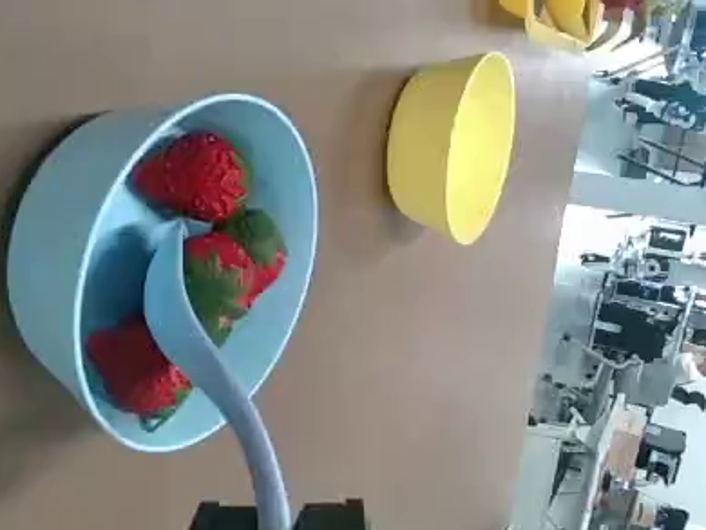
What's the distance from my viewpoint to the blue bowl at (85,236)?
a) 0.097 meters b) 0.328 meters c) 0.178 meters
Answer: c
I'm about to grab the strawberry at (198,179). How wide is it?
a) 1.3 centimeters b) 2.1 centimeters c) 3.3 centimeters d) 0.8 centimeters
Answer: c
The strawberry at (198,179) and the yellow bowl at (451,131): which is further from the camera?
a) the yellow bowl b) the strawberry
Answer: a
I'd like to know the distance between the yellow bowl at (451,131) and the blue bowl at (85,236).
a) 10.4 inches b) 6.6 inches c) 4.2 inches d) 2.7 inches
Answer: a
